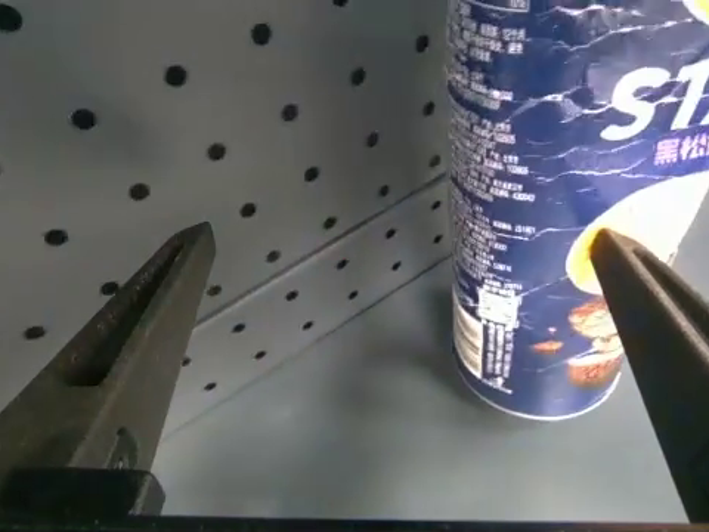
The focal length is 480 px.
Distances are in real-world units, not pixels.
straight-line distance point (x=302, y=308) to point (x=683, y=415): 14.1 cm
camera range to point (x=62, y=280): 13.6 cm
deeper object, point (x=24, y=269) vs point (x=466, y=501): Point (x=466, y=501)
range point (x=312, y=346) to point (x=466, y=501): 9.0 cm
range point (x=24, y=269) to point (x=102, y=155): 3.8 cm
